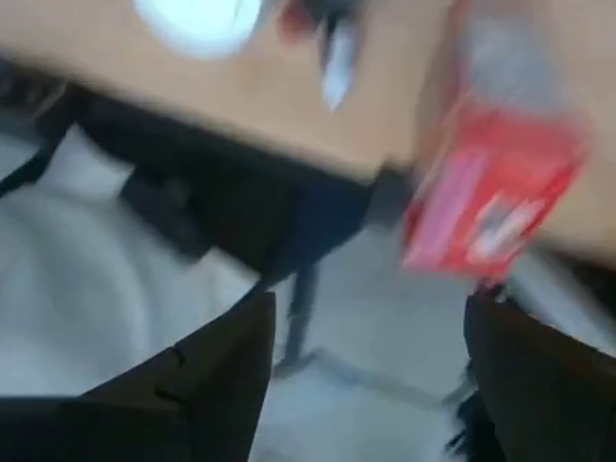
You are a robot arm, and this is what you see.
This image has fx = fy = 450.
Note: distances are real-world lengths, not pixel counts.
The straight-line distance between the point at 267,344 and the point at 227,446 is 0.024 m.
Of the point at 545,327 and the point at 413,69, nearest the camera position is the point at 545,327.
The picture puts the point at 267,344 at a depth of 0.094 m.
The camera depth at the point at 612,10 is 0.200 m.
